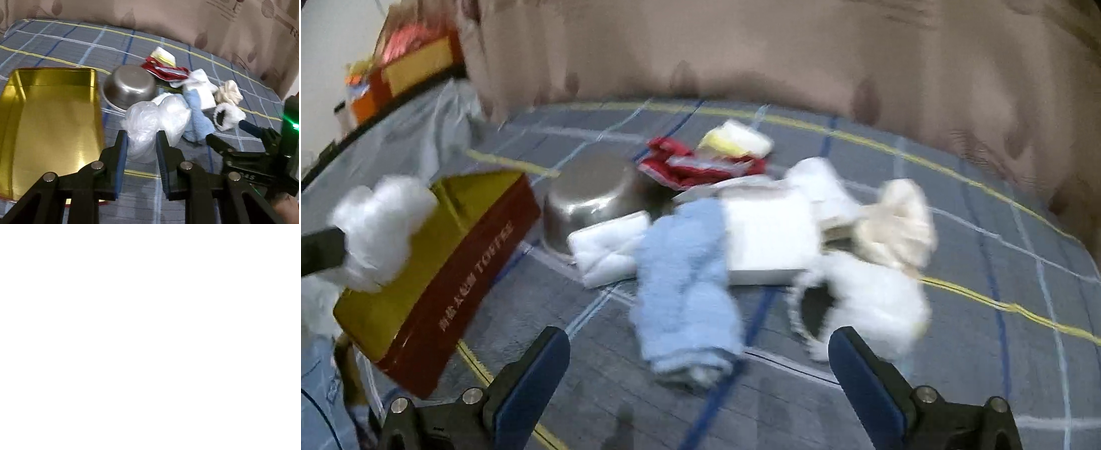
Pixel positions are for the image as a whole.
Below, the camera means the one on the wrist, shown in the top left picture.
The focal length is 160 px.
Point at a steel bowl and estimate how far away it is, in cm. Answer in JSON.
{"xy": [130, 89], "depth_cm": 29.9}
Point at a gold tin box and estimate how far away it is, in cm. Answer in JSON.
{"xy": [45, 120], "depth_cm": 23.7}
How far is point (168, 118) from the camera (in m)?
0.135
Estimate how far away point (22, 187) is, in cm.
14.8
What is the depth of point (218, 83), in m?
0.477
